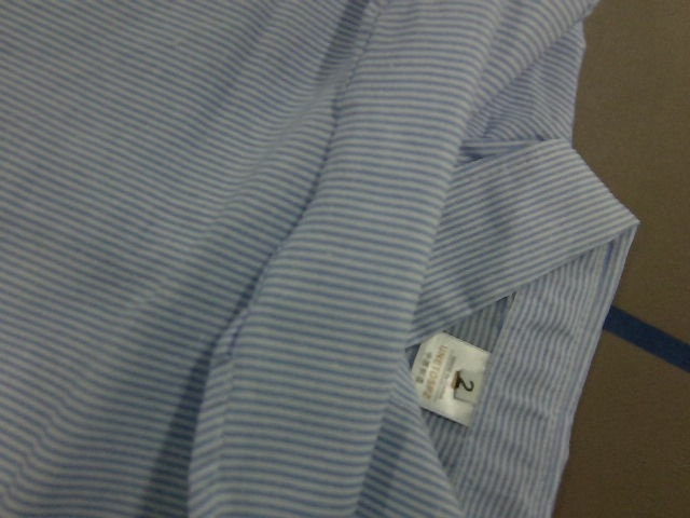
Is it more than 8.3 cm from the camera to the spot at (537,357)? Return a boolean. true
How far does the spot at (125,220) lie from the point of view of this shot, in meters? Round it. 0.15 m
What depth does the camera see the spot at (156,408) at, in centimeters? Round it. 14 cm
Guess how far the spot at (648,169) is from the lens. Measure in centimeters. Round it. 20 cm
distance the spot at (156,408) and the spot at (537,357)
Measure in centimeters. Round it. 12 cm
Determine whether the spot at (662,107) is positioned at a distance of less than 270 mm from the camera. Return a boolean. true
